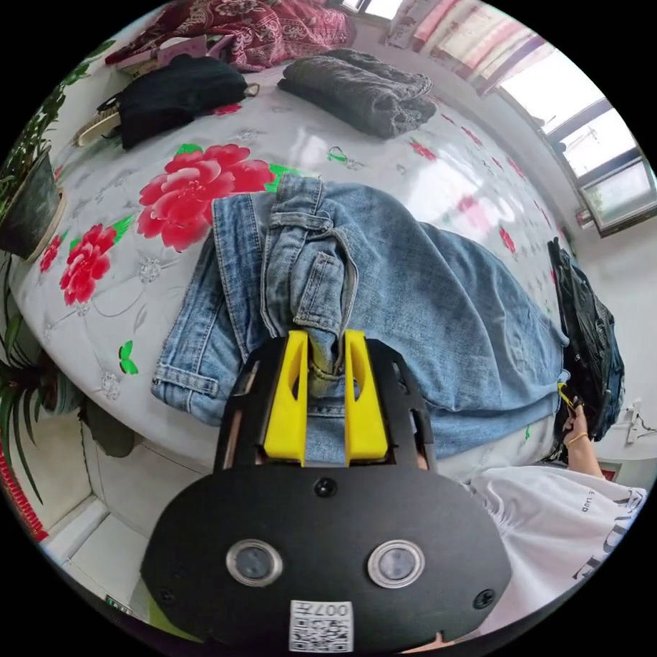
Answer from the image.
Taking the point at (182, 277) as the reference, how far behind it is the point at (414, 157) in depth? 15.3cm
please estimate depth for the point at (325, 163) 26.9cm
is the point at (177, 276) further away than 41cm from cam No
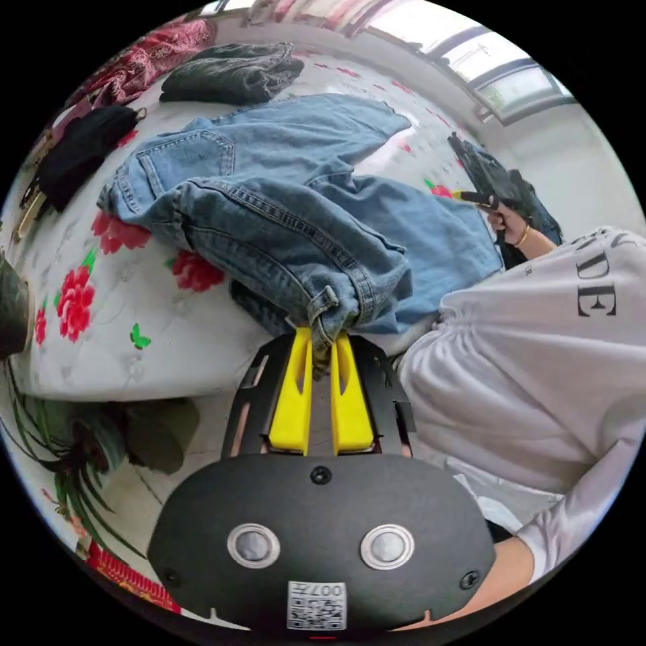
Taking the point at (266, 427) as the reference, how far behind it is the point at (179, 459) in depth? 46.3cm
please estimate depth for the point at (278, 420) 6.7cm
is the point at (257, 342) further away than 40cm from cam No
